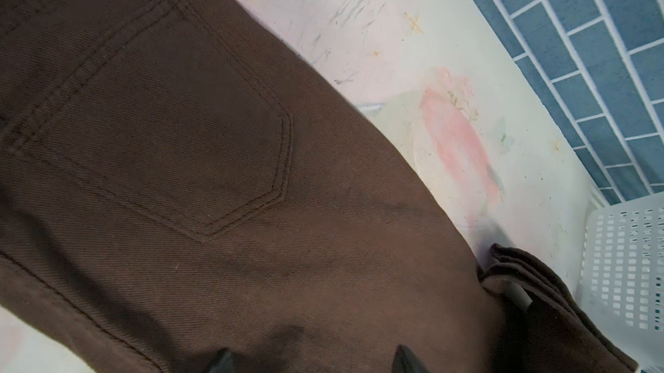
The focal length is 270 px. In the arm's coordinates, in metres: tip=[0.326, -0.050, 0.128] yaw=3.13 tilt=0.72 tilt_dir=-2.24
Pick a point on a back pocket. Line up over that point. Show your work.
Back pocket: pixel (169, 127)
Spot straight below the gripper: (237, 294)
Offset right in the image ~ -0.044 m
Offset up in the image ~ 0.101 m
Image right, in the arm's axes = (cos(yaw), sin(yaw)) = (cos(3.13), sin(3.13)) = (-1.000, 0.012)
Image up, in the arm's axes = (-sin(yaw), cos(yaw)) = (-0.012, -1.000)
Move = offset right * image right + offset up * image up = -0.044 * (-1.000, 0.012) + 0.101 * (-0.012, -1.000) = (0.043, -0.102) m
Goal = tip + move = (0.326, -0.050) + (0.043, -0.102) = (0.369, -0.152) m
Length of the move = sqrt(0.043**2 + (-0.102)**2) = 0.111 m
Already lined up (within 0.02 m)? 0.111 >= 0.02, so no
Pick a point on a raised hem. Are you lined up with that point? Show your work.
Raised hem: pixel (529, 270)
Spot straight below the gripper: (237, 294)
Offset right in the image ~ 0.321 m
Offset up in the image ~ -0.003 m
Image right, in the arm's axes = (cos(yaw), sin(yaw)) = (cos(3.13), sin(3.13)) = (-1.000, 0.012)
Image up, in the arm's axes = (-sin(yaw), cos(yaw)) = (-0.012, -1.000)
Move = offset right * image right + offset up * image up = 0.321 * (-1.000, 0.012) + (-0.003) * (-0.012, -1.000) = (-0.321, 0.007) m
Goal = tip + move = (0.326, -0.050) + (-0.321, 0.007) = (0.005, -0.043) m
Length of the move = sqrt((-0.321)**2 + 0.007**2) = 0.321 m
Lined up (within 0.02 m)? 0.321 >= 0.02, so no
